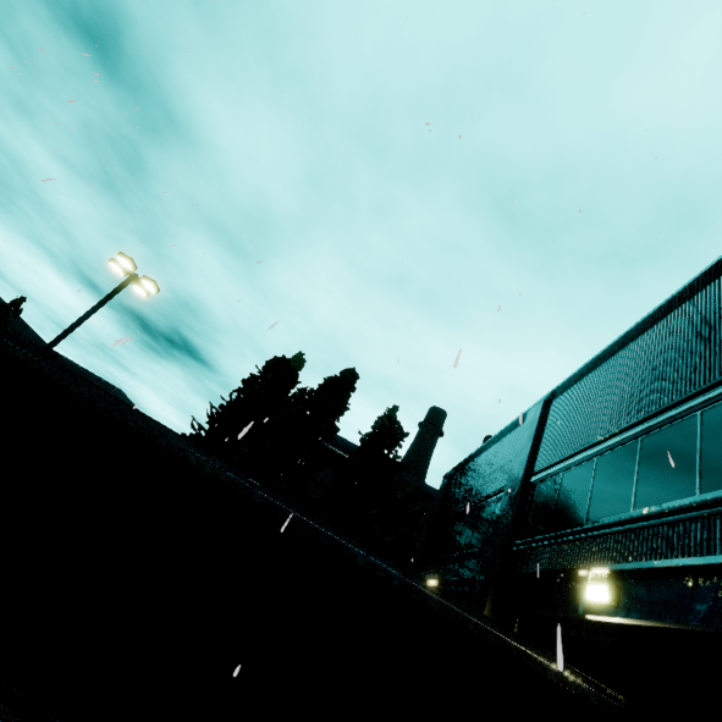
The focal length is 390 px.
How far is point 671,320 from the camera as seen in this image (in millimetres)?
7396

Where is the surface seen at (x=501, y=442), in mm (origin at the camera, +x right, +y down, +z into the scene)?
(4804, 2836, 13552)

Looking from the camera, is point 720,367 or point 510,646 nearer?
point 510,646

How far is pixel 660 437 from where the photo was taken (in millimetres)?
6288

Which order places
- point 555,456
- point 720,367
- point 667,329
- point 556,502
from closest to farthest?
point 720,367 → point 667,329 → point 556,502 → point 555,456

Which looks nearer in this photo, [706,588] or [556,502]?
[706,588]

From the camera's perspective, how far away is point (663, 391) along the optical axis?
21.5 ft

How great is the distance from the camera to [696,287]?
6.95 metres

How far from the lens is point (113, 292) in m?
16.6

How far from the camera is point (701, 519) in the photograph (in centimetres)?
469

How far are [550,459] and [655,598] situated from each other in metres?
4.67

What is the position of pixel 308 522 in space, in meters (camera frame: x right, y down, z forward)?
(-0.61, 1.82, 4.39)

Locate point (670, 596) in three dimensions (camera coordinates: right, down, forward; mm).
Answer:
(3584, 2750, 4588)

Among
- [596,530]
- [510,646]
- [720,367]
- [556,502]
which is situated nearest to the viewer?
[510,646]

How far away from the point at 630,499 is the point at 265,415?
1916 centimetres

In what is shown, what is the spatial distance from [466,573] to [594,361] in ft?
21.6

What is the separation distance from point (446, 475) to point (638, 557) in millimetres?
13181

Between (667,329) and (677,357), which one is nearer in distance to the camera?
(677,357)

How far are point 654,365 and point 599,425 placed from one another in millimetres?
1548

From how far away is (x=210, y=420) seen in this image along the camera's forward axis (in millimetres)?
24518

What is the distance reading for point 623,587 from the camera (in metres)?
5.31

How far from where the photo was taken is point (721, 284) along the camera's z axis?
6.53 metres

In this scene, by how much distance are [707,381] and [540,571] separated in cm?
405
